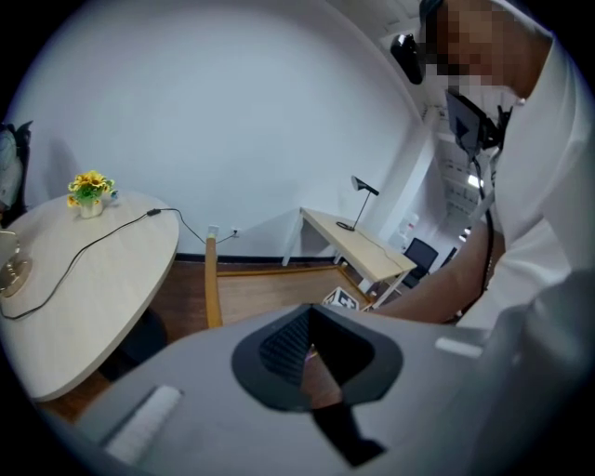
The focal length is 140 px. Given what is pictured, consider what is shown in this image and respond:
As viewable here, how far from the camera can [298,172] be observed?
1.171 meters

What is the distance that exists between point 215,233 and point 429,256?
2.720 m

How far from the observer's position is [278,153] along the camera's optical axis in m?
1.018

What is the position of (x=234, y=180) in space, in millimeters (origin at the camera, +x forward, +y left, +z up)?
(984, 507, 415)

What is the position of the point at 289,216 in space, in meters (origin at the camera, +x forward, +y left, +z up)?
(1.364, 0.109, 0.182)

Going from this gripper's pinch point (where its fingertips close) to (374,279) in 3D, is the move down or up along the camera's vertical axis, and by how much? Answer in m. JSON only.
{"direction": "down", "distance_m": 0.184}

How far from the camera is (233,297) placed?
392 mm

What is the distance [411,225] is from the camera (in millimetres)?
2180

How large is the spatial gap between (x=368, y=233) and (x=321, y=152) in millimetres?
984

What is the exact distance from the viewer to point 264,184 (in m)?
1.102

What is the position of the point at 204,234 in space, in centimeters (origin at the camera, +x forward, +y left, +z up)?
(107.9, 83.8, -0.1)

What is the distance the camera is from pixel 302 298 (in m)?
0.496

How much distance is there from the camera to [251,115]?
2.585 ft

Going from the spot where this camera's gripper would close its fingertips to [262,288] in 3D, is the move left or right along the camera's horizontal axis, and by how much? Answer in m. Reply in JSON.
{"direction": "left", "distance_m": 0.142}

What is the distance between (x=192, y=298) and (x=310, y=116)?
168.7 centimetres

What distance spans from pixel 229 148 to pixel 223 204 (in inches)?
17.25

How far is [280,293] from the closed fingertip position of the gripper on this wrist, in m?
0.411

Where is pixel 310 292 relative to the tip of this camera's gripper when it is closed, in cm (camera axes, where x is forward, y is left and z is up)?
(42.9, -2.9, -17.9)

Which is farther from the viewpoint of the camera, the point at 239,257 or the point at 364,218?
the point at 364,218

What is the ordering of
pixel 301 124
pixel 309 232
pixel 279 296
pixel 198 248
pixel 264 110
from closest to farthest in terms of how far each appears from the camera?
pixel 279 296, pixel 264 110, pixel 301 124, pixel 198 248, pixel 309 232

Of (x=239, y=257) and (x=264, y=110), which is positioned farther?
(x=239, y=257)

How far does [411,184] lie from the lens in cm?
166.7

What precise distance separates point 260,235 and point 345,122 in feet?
4.456

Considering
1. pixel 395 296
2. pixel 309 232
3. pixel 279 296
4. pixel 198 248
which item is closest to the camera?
pixel 279 296

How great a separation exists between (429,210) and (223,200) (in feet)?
16.344

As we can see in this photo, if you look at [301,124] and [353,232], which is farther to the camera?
[353,232]

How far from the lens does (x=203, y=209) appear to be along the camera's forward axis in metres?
0.979
